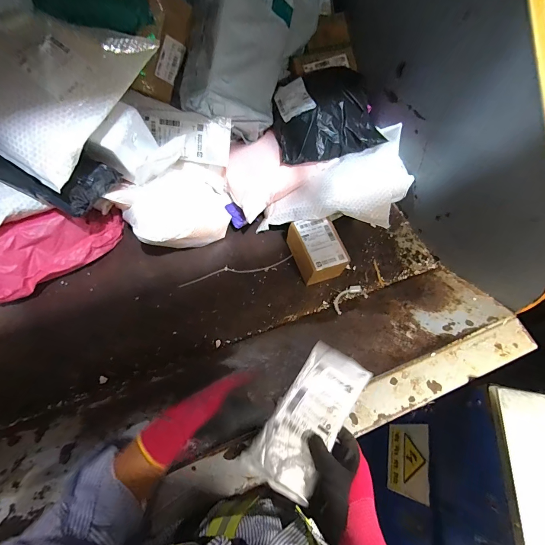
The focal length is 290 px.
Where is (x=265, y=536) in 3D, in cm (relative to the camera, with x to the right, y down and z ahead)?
(-0.8, 31.3, 35.0)

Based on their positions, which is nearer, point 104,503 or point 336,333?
point 104,503

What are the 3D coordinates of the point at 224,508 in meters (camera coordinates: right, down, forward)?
(-0.064, 0.313, 0.392)

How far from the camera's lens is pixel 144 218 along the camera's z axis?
0.581 metres

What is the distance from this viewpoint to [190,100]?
58.8cm

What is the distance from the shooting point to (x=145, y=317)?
62.2cm

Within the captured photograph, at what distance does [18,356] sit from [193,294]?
1.124 feet

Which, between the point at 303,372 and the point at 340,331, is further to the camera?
the point at 340,331

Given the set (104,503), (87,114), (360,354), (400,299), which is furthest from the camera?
(400,299)

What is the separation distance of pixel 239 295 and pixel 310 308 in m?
0.162

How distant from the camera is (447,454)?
1.865 feet

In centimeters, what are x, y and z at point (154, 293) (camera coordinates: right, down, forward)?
(-25.8, 4.6, 64.5)

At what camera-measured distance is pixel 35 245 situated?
0.567 metres

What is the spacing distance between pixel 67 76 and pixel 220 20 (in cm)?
28.2

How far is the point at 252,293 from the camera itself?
66.8 cm

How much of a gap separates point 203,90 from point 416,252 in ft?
1.998

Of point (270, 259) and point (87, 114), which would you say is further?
point (270, 259)

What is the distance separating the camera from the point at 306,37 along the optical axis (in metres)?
0.740

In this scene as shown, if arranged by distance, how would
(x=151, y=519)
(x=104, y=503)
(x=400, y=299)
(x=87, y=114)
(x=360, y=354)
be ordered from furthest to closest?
(x=400, y=299)
(x=360, y=354)
(x=87, y=114)
(x=151, y=519)
(x=104, y=503)

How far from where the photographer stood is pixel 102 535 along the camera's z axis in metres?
0.305

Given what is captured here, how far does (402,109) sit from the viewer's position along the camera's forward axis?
2.263ft

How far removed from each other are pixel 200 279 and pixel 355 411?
40.8 centimetres

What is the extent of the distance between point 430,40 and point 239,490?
882 mm
